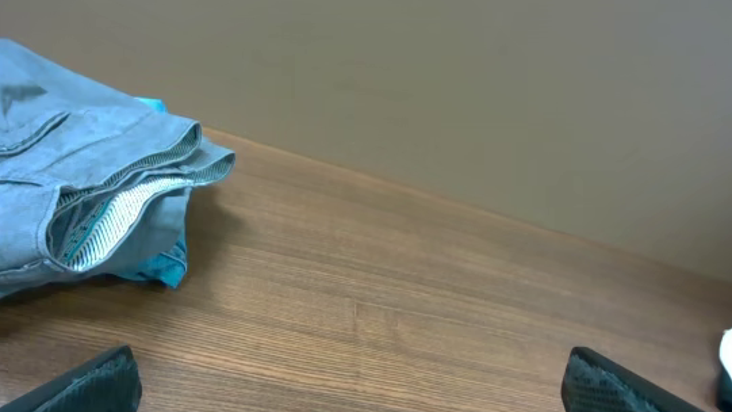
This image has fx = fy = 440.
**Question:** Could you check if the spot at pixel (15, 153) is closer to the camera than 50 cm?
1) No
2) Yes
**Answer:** 2

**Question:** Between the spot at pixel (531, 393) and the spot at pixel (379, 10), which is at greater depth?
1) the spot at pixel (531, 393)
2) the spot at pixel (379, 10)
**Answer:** 2

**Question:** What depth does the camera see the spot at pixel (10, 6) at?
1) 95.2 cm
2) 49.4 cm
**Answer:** 2

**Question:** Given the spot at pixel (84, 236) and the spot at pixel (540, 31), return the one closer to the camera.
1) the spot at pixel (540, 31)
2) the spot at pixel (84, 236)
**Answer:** 2

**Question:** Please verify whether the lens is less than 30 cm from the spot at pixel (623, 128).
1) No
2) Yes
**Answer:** 1

